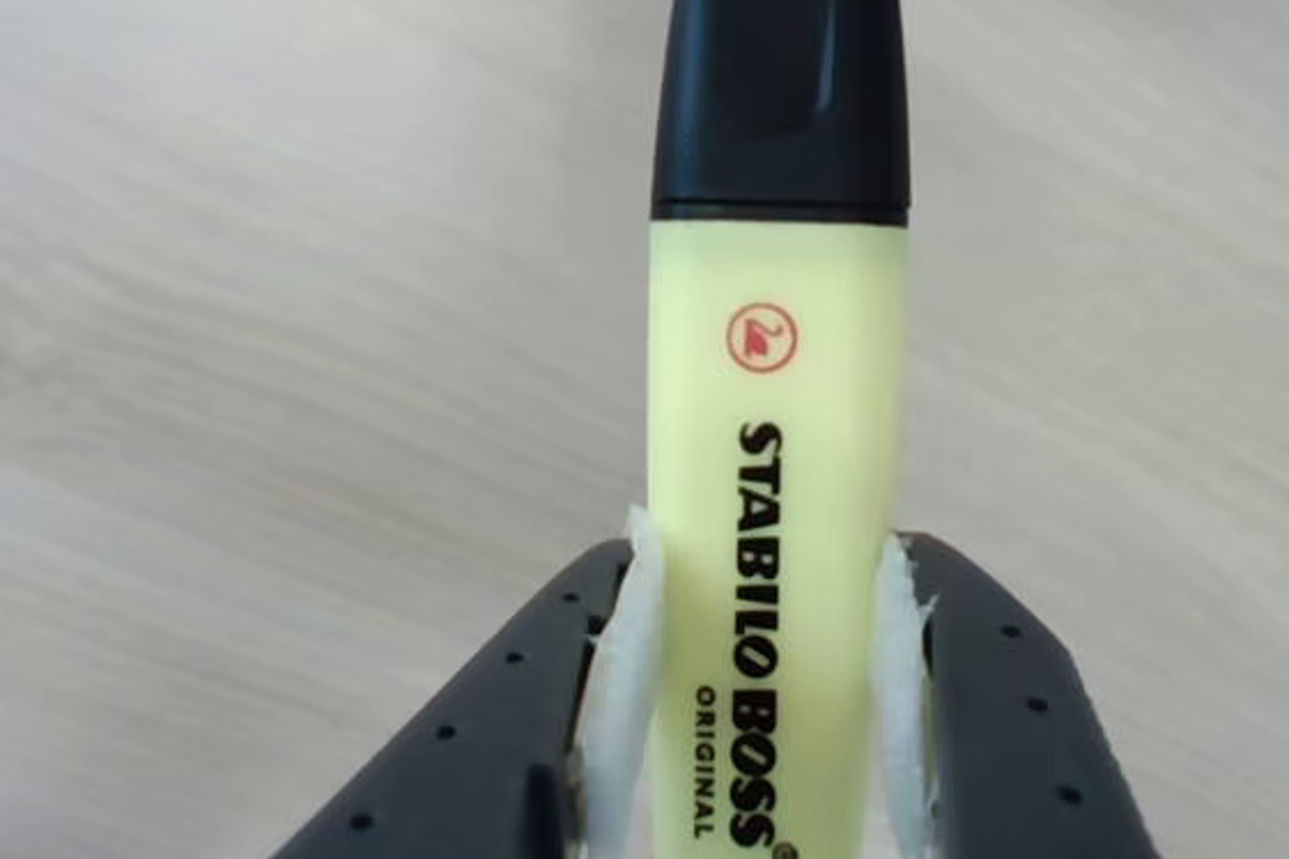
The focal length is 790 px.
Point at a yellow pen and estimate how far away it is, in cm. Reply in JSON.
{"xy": [777, 253], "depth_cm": 10.3}
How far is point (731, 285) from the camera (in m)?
0.10
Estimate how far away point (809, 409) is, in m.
0.11
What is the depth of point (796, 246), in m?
0.10
